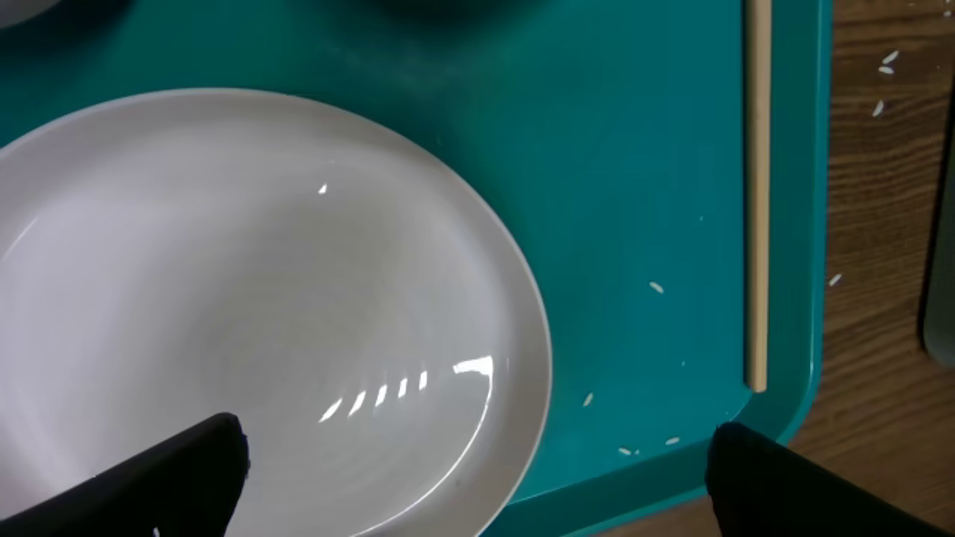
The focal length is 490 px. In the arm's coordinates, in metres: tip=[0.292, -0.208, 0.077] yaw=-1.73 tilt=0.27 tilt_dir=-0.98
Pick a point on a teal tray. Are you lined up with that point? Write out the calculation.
Teal tray: pixel (569, 96)
Going straight down, the gripper lands at: (432, 306)
Error right in the picture ~ 0.047 m
Error up in the picture ~ 0.070 m
Picture right, in the arm's axes = (cos(yaw), sin(yaw)) = (cos(-1.73), sin(-1.73)) = (-0.159, -0.987)
Picture up, in the arm's axes = (-sin(yaw), cos(yaw)) = (0.987, -0.159)
Move = error right * picture right + error up * picture up = 0.047 * (-0.159, -0.987) + 0.070 * (0.987, -0.159) = (0.062, -0.058) m
Goal = tip + move = (0.292, -0.208) + (0.062, -0.058) = (0.354, -0.266) m
Length of the move = sqrt(0.062**2 + (-0.058)**2) = 0.085 m
Lined up (within 0.02 m)? 0.085 >= 0.02, so no
